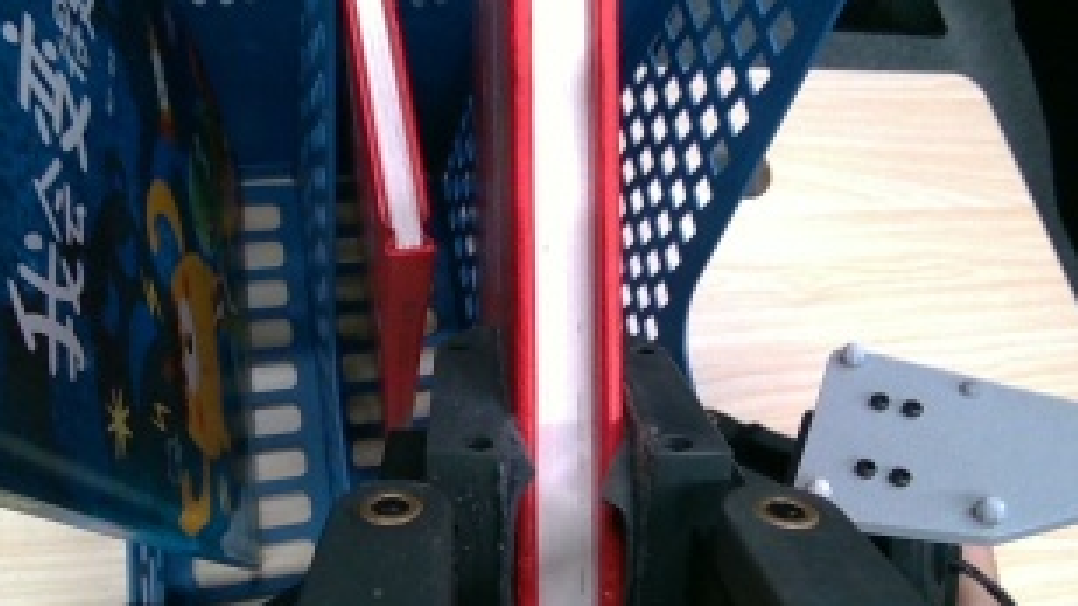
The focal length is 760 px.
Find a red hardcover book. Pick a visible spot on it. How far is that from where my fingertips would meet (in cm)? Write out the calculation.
Where the fingertips would meet: pixel (547, 408), depth: about 11.4 cm
Red hardcover book: pixel (551, 278), depth: about 9.0 cm
Forward = object depth - fingertip depth = 9.0 - 11.4 = -2.4 cm
Right of the fingertips: about -0.1 cm
Down from the fingertips: about -1.7 cm
Straight-line distance = sqrt(forward^2 + right^2 + down^2) = sqrt((-2.4)^2 + (-0.1)^2 + (-1.7)^2) = 2.9 cm
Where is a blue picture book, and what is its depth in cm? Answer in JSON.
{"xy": [1, 334], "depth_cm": 14.1}
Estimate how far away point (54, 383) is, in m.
0.161
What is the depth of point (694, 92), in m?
0.341
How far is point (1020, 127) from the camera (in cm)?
140.5
